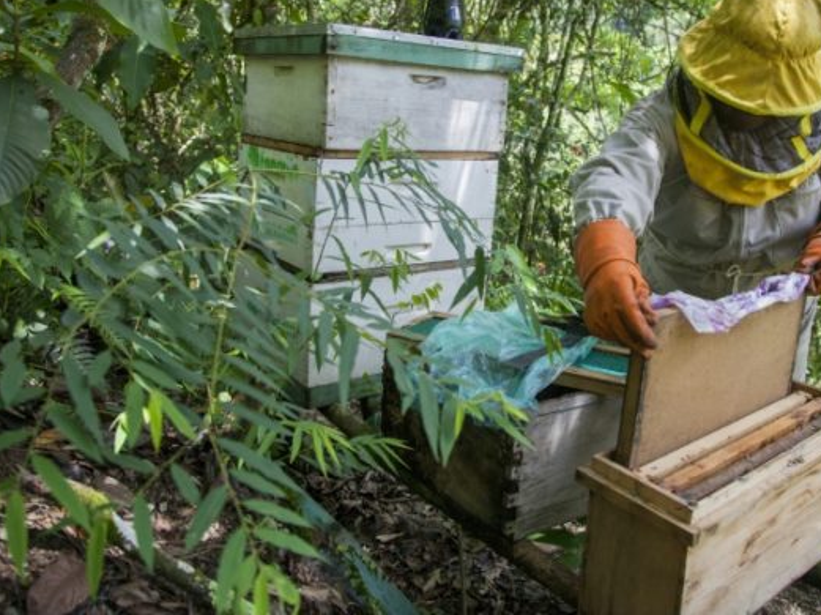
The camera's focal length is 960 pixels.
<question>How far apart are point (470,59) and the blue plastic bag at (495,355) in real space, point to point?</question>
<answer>0.88 m</answer>
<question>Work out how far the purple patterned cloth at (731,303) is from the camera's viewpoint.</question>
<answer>1.54 m</answer>
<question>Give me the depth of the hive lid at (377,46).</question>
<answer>2.14 m</answer>
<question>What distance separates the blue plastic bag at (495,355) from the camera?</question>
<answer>1.72 m</answer>
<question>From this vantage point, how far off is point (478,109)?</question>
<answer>2.38 m</answer>
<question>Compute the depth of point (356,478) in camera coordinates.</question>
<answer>2.25 m</answer>
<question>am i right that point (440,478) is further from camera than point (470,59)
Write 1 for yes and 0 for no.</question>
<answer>0</answer>
